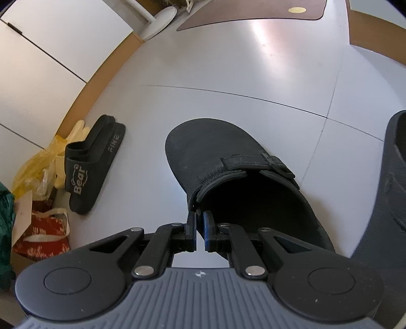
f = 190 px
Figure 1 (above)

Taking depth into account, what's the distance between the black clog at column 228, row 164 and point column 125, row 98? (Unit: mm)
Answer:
577
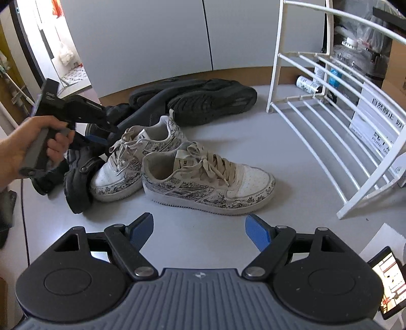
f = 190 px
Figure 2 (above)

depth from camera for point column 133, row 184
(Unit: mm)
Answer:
442
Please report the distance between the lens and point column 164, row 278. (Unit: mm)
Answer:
53
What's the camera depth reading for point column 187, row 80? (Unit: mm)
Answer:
596
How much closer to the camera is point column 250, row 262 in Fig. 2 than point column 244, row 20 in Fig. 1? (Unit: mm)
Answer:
111
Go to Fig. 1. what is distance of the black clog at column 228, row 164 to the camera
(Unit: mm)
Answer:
138
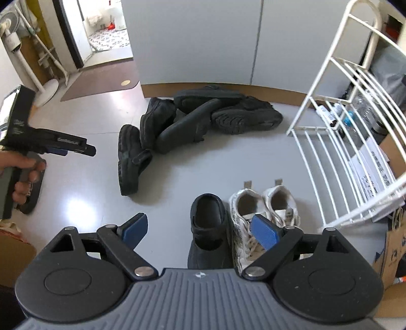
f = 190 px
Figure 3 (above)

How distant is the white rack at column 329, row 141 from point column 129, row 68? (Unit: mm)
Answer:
1209
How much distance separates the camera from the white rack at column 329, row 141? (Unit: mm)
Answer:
687
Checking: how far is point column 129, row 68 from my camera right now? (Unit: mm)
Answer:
1017
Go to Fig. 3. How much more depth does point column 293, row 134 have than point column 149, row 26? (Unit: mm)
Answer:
195
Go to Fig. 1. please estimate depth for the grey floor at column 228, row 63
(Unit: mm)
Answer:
374
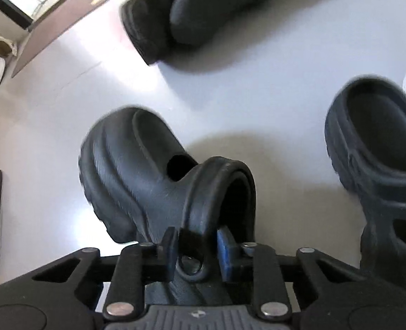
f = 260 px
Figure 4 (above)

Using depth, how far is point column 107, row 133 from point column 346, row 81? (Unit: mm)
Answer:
265
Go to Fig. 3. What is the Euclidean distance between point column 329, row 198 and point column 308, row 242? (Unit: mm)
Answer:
637
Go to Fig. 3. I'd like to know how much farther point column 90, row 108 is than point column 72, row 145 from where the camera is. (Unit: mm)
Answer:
618
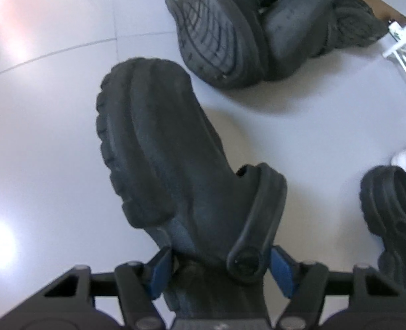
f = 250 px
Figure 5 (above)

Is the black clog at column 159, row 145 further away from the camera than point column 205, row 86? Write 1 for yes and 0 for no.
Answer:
0
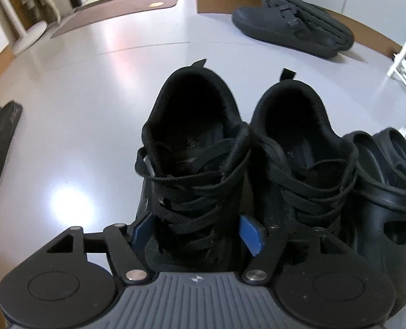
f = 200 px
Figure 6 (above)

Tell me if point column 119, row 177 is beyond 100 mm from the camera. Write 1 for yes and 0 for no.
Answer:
1
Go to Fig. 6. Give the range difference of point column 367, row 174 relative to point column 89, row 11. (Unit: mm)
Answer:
-516
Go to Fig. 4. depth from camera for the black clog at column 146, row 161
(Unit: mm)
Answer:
170
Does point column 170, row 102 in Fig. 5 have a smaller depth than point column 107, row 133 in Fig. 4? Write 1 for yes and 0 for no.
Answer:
1
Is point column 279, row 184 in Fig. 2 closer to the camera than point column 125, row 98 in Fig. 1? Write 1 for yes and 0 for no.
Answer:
1
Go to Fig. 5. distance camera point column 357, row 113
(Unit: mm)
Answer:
369
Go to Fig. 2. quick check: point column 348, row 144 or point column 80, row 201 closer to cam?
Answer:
point column 80, row 201
